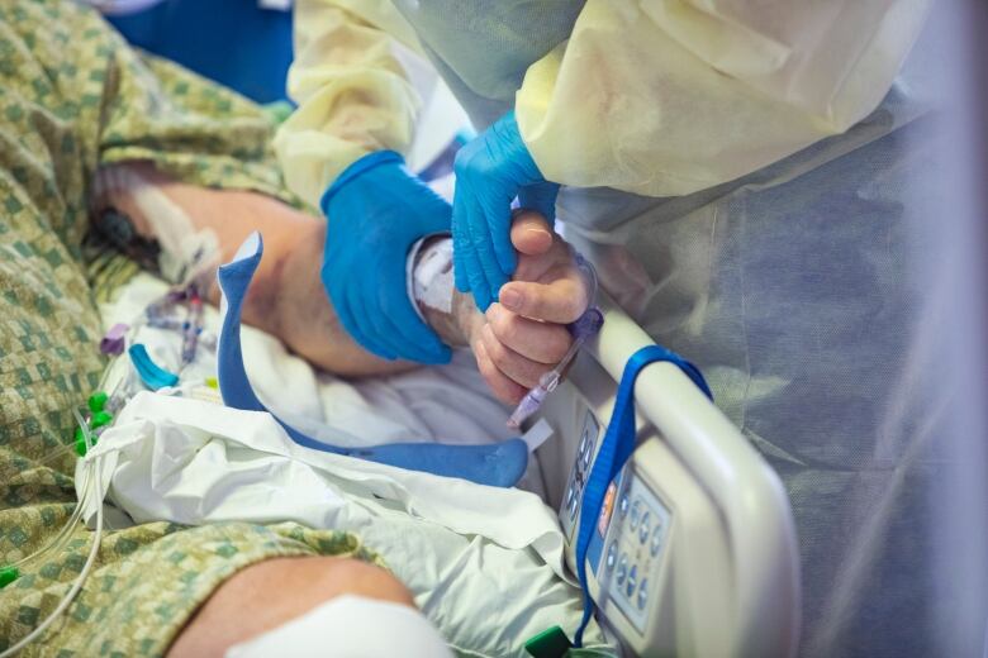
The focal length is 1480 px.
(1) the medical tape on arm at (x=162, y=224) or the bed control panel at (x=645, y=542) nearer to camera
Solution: bed control panel
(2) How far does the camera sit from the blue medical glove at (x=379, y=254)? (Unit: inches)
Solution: 45.7
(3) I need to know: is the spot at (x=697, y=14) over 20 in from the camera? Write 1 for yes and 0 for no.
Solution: 1
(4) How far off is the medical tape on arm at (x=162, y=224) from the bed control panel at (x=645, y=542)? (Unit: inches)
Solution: 24.1
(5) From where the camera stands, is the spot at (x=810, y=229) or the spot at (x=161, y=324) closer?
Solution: spot at (x=810, y=229)
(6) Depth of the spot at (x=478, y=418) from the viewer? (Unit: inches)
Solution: 46.9
